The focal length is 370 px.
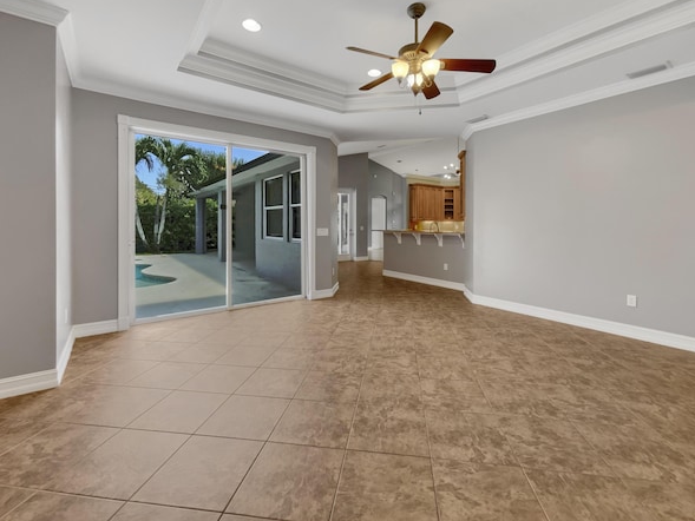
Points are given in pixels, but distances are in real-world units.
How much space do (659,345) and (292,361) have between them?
11.9 ft

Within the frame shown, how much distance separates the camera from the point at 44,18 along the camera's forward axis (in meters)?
2.65

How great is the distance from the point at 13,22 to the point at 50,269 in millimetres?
1676

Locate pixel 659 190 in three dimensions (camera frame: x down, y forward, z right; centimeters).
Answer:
(-71, 360, 315)

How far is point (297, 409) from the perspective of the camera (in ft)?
7.56

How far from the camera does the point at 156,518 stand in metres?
1.43

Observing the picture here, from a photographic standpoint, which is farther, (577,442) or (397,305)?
(397,305)

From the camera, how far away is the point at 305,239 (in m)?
5.87

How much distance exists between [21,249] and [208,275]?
109 inches

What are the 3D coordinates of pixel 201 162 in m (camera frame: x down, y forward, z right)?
(-1.30, 4.91, -1.92)

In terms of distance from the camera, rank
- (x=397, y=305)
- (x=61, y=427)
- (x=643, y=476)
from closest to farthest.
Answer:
(x=643, y=476) → (x=61, y=427) → (x=397, y=305)

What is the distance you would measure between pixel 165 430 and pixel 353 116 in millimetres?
4287

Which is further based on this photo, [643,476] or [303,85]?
[303,85]

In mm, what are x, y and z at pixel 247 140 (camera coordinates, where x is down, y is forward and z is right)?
(-1634, 5067, -1362)

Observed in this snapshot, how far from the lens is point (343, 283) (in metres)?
7.49

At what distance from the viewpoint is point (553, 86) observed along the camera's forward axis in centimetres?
396

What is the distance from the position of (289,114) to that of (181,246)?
228cm

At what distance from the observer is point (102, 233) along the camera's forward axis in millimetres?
4030

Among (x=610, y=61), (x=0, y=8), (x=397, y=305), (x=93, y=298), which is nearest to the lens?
(x=0, y=8)

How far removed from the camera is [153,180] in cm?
455

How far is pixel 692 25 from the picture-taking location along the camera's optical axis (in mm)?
2751

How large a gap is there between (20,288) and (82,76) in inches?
94.7

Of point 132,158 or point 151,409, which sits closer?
point 151,409
